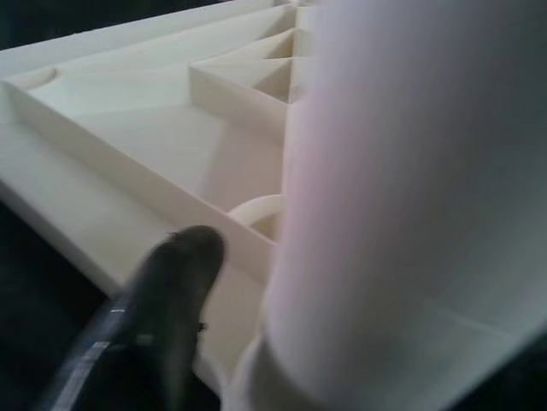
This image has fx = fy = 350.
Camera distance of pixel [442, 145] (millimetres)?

76

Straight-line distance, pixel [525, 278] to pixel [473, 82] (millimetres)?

54

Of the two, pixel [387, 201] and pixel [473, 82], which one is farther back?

pixel [387, 201]

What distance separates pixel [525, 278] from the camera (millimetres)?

85

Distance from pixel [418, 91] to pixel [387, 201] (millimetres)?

28

